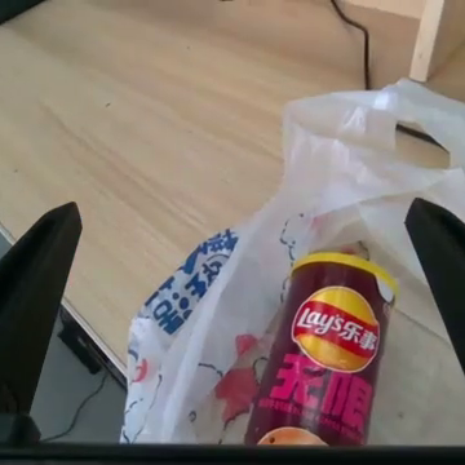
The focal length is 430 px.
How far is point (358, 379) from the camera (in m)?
0.221
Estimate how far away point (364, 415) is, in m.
0.217
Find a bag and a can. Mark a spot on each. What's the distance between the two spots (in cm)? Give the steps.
Bag: pixel (350, 186), depth ≈ 31.0 cm
Can: pixel (313, 401), depth ≈ 21.2 cm
Difference in the image plane ≈ 12.8 cm
Depth difference = 31.0 - 21.2 = 9.8 cm
Straight-line distance = √(difference in the image plane² + depth difference²) = √(12.8² + 9.8²) = 16.1 cm
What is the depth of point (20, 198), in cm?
44.6
